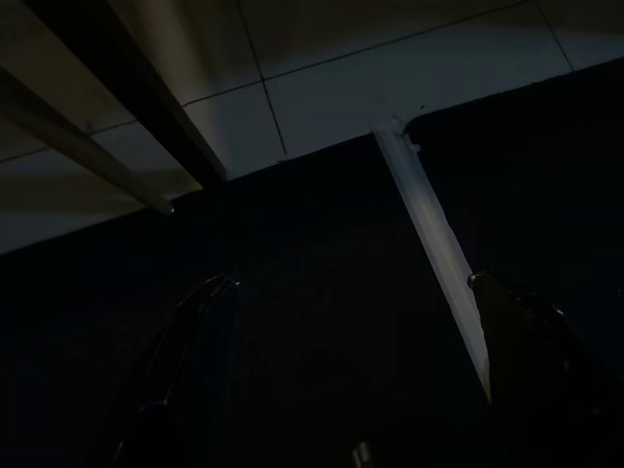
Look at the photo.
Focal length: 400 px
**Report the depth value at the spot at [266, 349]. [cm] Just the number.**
69.0

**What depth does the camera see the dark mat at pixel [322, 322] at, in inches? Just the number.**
27.6

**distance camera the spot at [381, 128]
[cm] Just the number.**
77.2

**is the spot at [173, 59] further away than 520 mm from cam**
Yep.

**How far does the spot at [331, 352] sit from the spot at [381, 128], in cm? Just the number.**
42.9

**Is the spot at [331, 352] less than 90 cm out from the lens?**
Yep.

